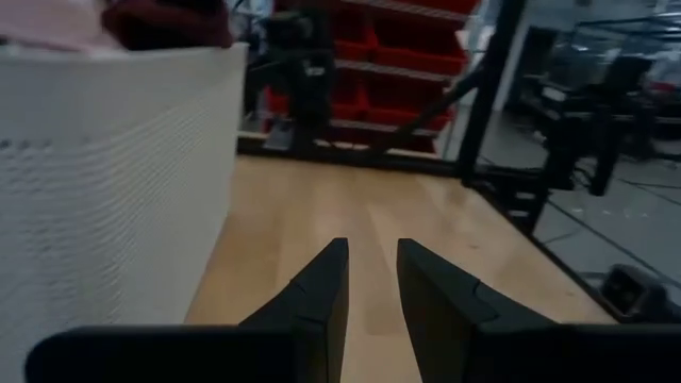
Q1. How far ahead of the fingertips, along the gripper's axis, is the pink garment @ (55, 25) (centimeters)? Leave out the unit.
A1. 10.6

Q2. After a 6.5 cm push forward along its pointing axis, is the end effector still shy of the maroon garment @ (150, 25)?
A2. yes

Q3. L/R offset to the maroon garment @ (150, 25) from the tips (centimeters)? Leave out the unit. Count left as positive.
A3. +13.5

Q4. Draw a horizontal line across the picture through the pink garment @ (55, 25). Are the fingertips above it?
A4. no

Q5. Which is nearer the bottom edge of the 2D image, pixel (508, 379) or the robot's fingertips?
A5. pixel (508, 379)

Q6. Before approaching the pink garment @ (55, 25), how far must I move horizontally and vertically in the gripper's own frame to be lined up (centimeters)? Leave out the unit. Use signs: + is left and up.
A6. +16.5, +7.8

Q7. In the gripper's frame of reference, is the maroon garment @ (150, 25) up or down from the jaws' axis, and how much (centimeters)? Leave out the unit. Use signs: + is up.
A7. +8.3

